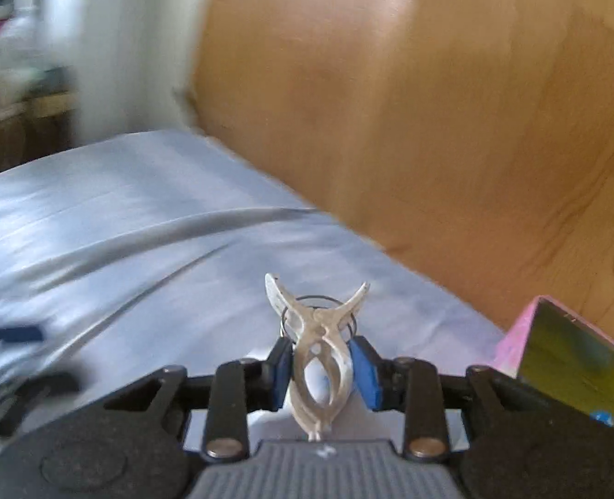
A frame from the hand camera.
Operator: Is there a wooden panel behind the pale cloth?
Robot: Yes, a brown wooden panel stands behind it.
Operator: Quick one: depth of point (260,63), in centimeters? No need to be exact. Answer in JSON.
Robot: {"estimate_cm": 40}
Operator: Looking at this photo, what's the depth of the point at (141,243), in centimeters? No need to be exact. Answer in JSON.
Robot: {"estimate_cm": 30}
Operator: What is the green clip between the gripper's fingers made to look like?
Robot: The clip is off-white, not green.
Operator: Point (181,387) or the open pink tin box at (593,363): which one is nearer the camera? Answer in JSON.
Robot: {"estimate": "point (181,387)"}
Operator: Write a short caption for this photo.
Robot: A robot gripper holds a small clip above a rumpled, pale sheet.
